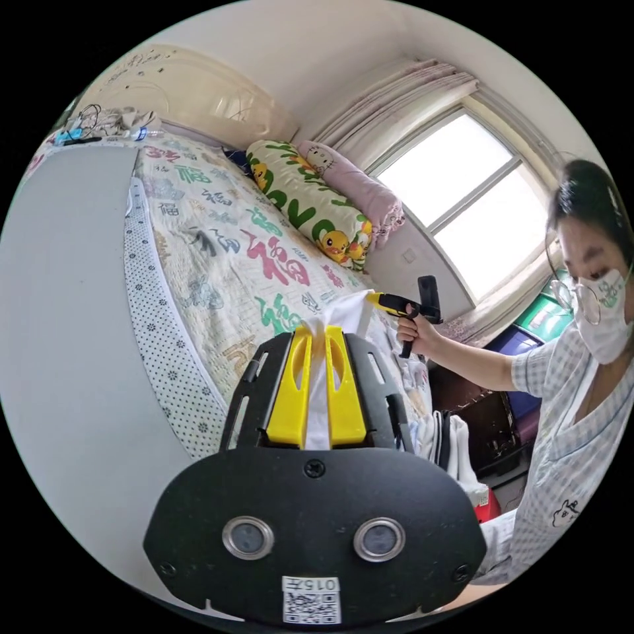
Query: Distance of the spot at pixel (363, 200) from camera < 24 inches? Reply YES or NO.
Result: NO
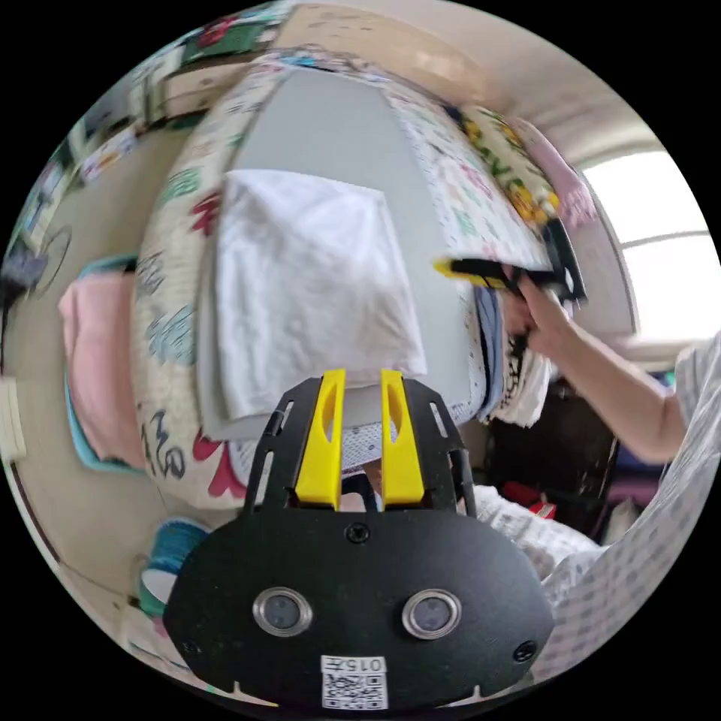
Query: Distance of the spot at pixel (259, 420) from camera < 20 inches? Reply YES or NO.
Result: YES
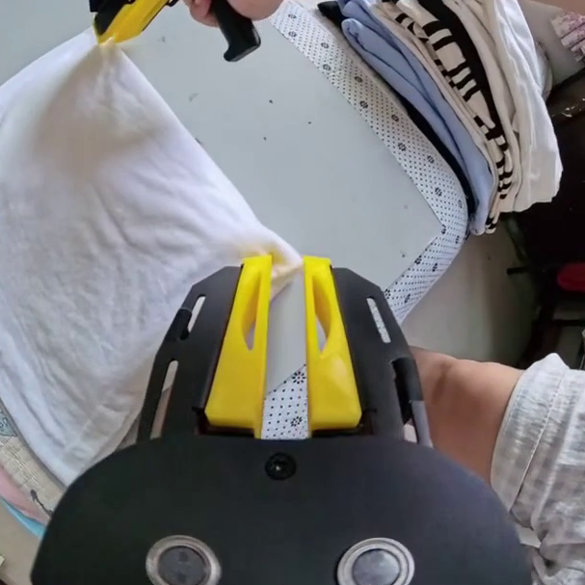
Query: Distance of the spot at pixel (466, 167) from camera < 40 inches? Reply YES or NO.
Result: YES
